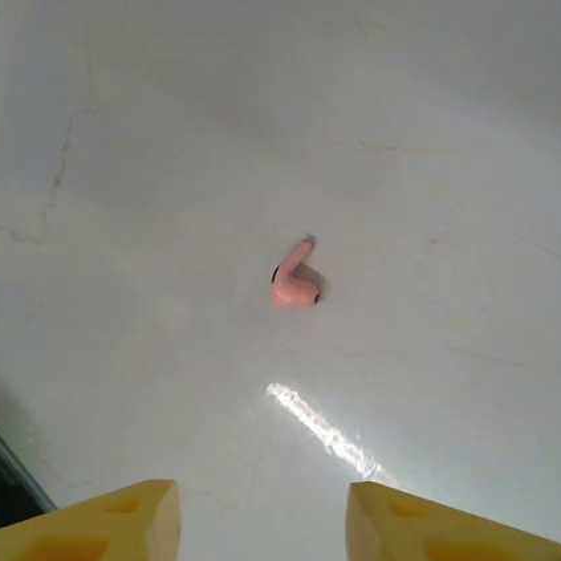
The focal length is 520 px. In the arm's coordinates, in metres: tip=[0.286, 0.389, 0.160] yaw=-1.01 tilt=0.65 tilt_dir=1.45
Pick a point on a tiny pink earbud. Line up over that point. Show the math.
Tiny pink earbud: pixel (292, 292)
Where the gripper would land: (437, 379)
Gap right in the picture ≈ -0.062 m
Gap up in the picture ≈ 0.035 m
Picture right, in the arm's axes = (cos(yaw), sin(yaw)) = (cos(-1.01), sin(-1.01)) = (0.532, -0.847)
Picture up, in the arm's axes = (-sin(yaw), cos(yaw)) = (0.847, 0.532)
Move = gap right × picture right + gap up × picture up = -0.062 × (0.532, -0.847) + 0.035 × (0.847, 0.532) = (-0.003, 0.071) m
Goal = tip + move = (0.286, 0.389) + (-0.003, 0.071) = (0.283, 0.460) m
Length of the move = √((-0.003)² + 0.071²) = 0.071 m
Lined up before moving (within 0.02 m)? 0.071 ≥ 0.02, so no
